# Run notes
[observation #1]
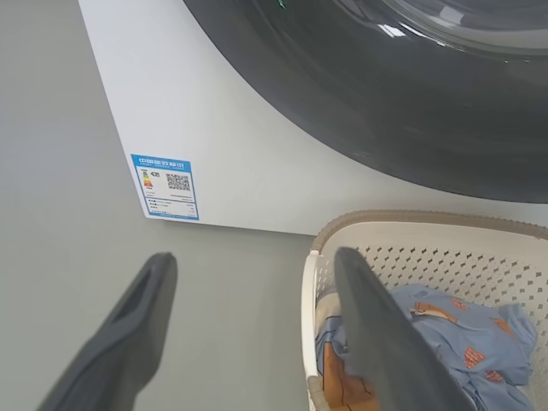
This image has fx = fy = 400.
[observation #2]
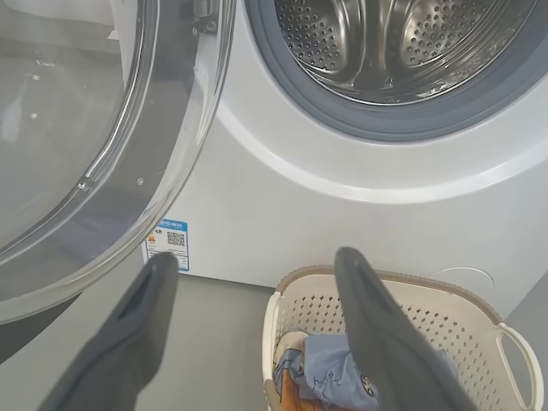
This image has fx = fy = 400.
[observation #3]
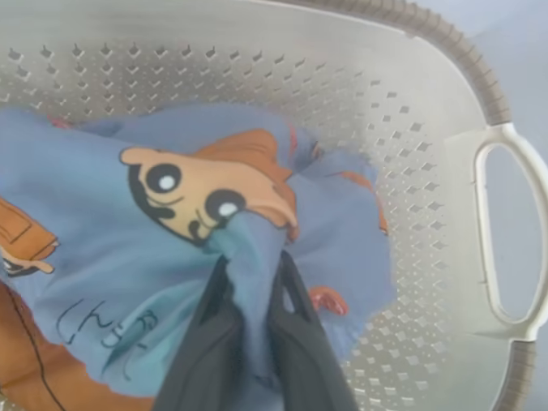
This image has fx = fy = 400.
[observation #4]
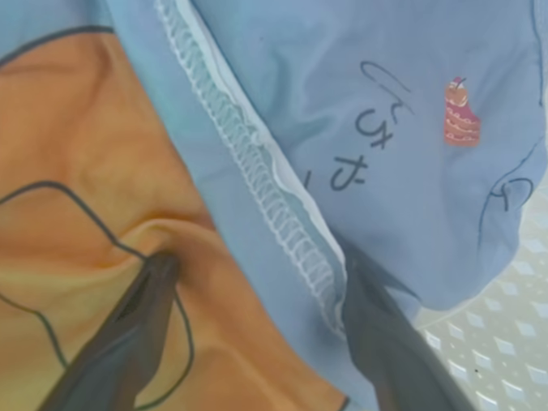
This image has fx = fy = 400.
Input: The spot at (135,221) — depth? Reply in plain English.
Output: Seen from the camera, the spot at (135,221) lies at a depth of 3.5 inches.
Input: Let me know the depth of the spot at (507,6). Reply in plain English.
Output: The spot at (507,6) lies at roughly 4.4 inches from the camera.
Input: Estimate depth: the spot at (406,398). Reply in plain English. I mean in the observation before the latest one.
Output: In camera coordinates, the spot at (406,398) has a depth of 8.6 inches.
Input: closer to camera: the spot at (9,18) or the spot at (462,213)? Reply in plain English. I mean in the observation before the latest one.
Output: Of the spot at (9,18) and the spot at (462,213), the shallower in depth is the spot at (9,18).
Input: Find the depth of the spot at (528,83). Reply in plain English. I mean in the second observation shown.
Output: The estimated depth of the spot at (528,83) from the camera is 16.2 inches.
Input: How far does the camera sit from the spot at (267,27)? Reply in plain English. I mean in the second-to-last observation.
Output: The distance from the camera to the spot at (267,27) is 6.9 inches.
